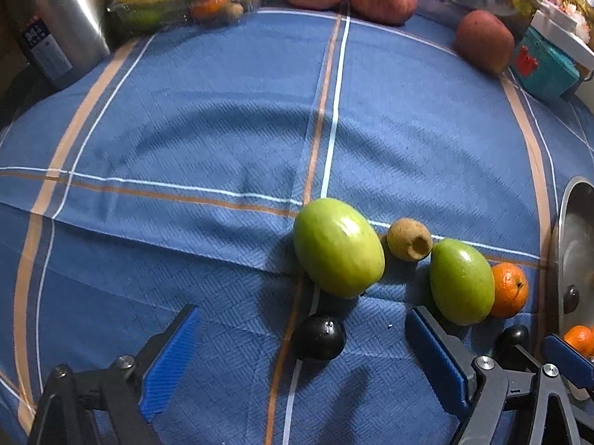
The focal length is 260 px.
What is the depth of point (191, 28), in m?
0.191
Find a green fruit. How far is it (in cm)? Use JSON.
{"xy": [338, 247], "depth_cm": 11.0}
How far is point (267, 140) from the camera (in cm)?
15.9
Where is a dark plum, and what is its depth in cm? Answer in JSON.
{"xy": [319, 336], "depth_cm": 11.0}
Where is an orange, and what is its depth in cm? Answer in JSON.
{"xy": [509, 290], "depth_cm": 11.7}
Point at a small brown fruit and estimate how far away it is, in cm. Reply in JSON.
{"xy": [408, 239], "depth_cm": 12.7}
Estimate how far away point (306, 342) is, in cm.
11.0
